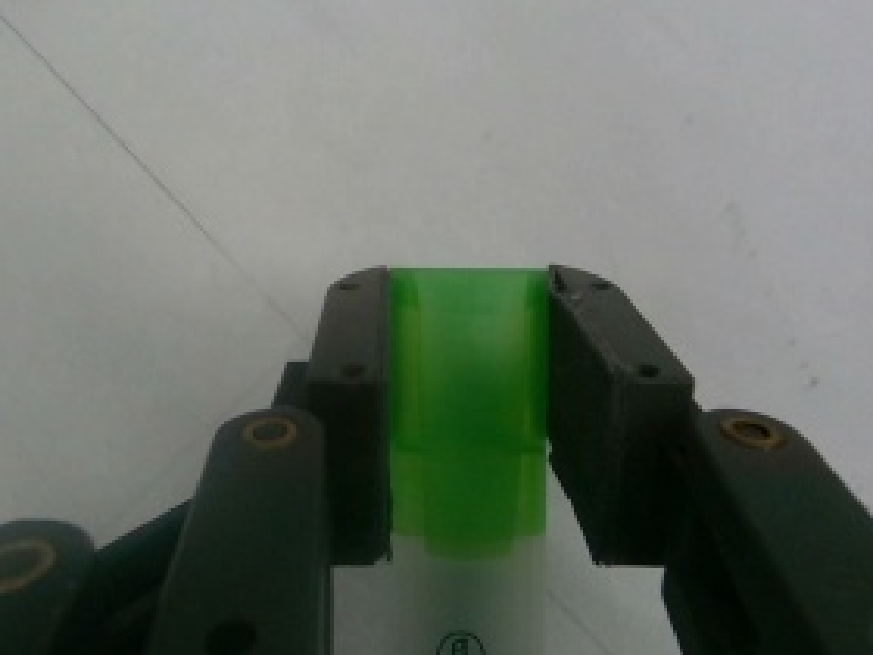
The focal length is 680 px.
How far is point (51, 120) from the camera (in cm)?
15.6
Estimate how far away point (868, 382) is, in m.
0.144
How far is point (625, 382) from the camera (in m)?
0.074
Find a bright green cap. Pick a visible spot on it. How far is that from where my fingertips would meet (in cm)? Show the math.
Where the fingertips would meet: pixel (460, 325), depth ~ 11.2 cm
Bright green cap: pixel (466, 382), depth ~ 9.4 cm
Forward = object depth - fingertip depth = 9.4 - 11.2 = -1.8 cm
Right of the fingertips ~ -0.1 cm
Down from the fingertips ~ 0.7 cm
Distance = sqrt(forward**2 + right**2 + down**2) = sqrt((-1.8)**2 + (-0.1)**2 + 0.7**2) = 1.9 cm
